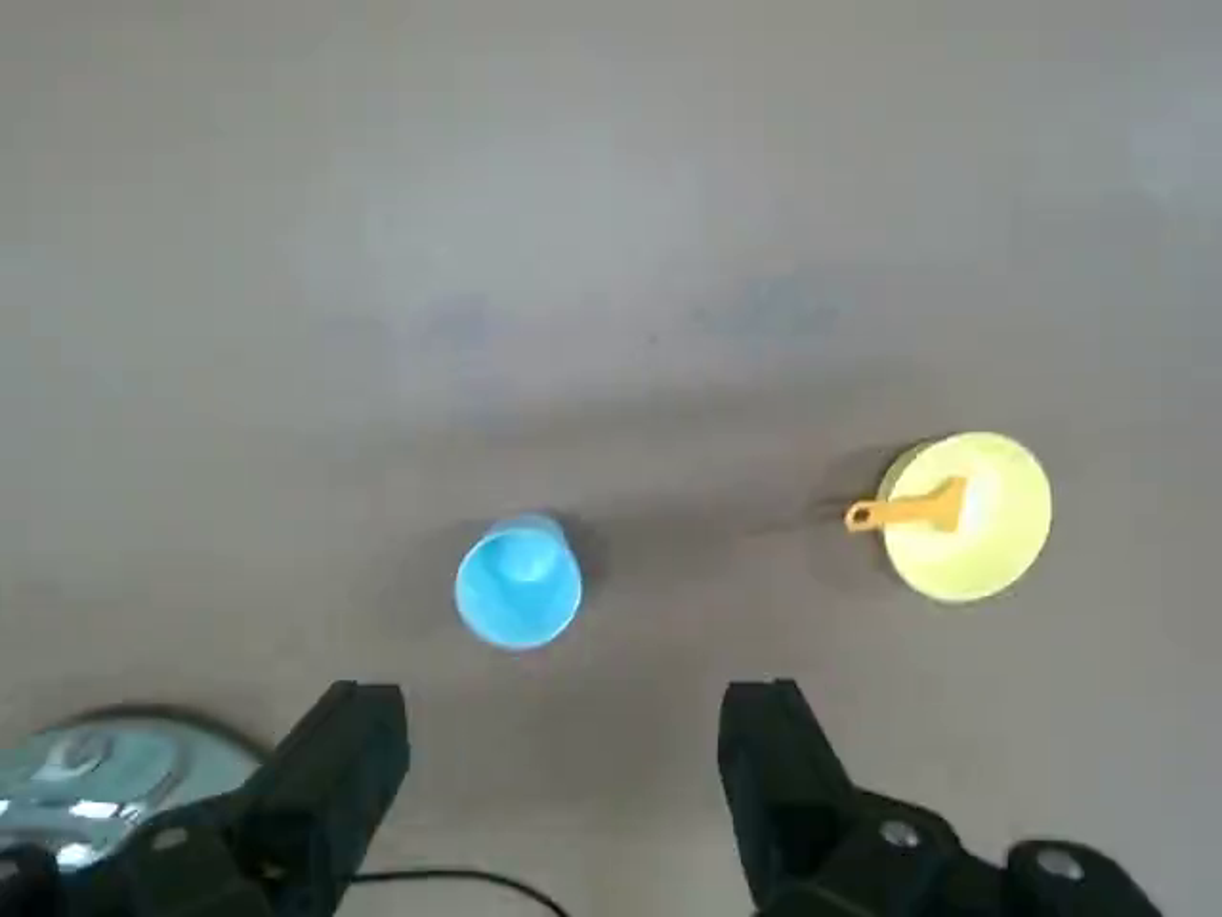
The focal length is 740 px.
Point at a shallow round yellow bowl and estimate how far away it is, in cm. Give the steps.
Position in the image: (965, 564)
Opposite edges: (947, 437), (987, 595)
Apparent size = √((987 - 947)² + (595 - 437)²) = 163 px
Physical size ≈ 11.5 cm
Distance = focal length · physical size / apparent size = 740 · 11.5 / 163 = 52.2 cm
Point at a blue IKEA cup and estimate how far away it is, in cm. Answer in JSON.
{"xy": [520, 574], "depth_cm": 53.1}
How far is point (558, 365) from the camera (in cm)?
51.0
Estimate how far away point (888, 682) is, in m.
0.575
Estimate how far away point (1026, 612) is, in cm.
57.0
